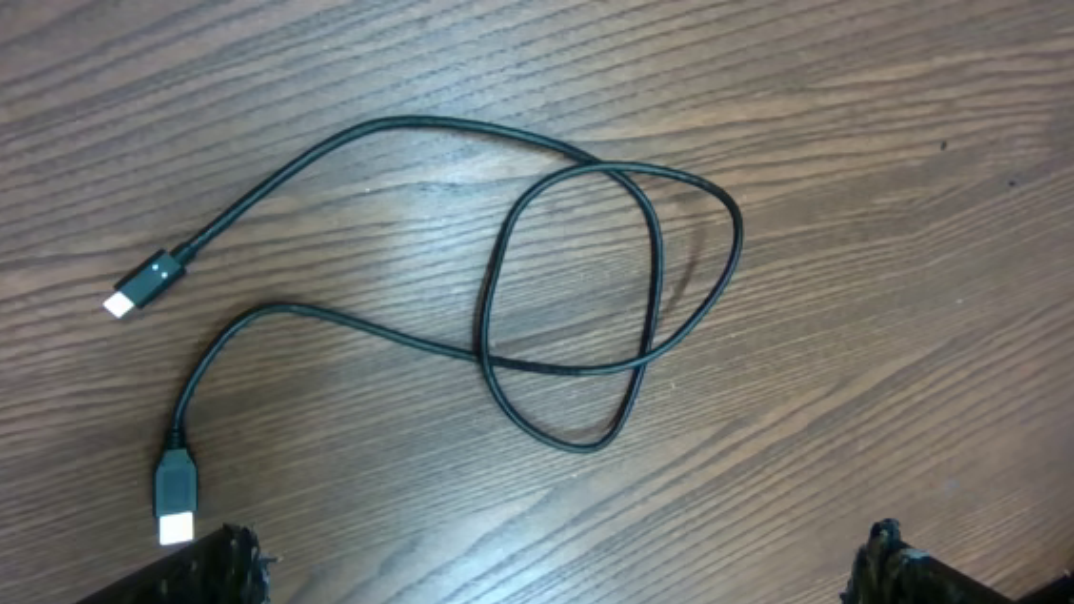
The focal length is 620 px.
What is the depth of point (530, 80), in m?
0.28
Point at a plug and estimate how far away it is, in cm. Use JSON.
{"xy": [138, 288], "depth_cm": 23.9}
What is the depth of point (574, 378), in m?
0.31
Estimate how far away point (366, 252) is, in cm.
26.9
